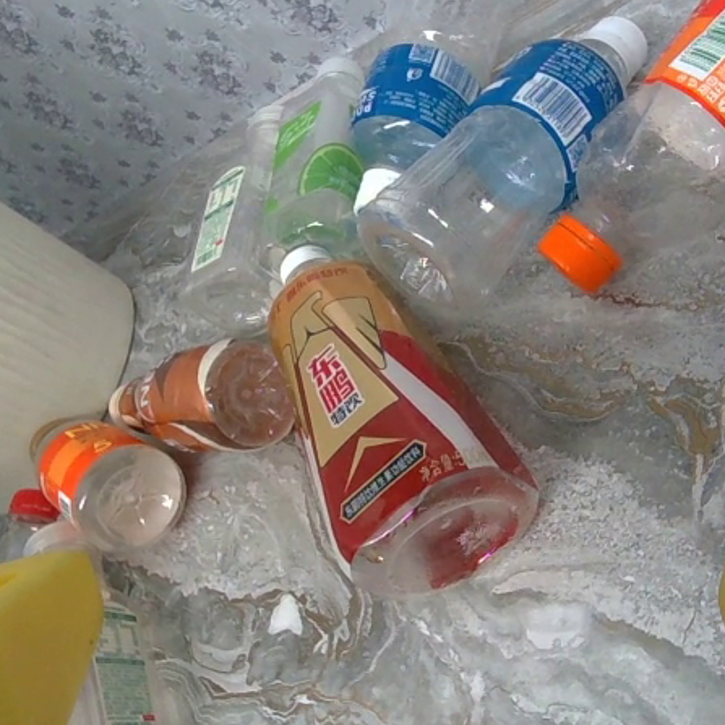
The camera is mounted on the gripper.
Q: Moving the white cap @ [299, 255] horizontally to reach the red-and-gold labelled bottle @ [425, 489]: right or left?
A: right
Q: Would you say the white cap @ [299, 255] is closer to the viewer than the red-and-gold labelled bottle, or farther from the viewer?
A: farther
